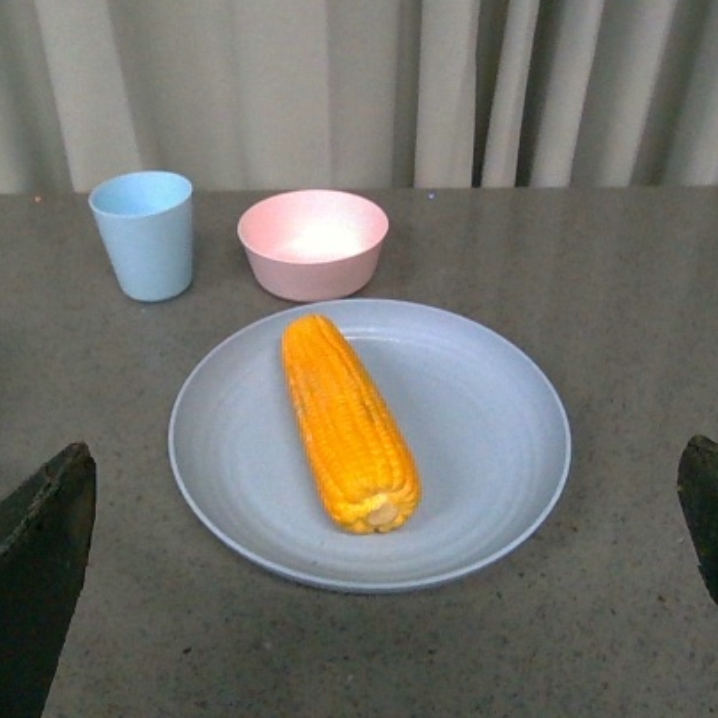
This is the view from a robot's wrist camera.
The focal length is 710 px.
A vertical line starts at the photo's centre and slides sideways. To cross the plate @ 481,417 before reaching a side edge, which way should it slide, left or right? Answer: Right
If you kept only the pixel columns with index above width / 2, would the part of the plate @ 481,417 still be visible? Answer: Yes
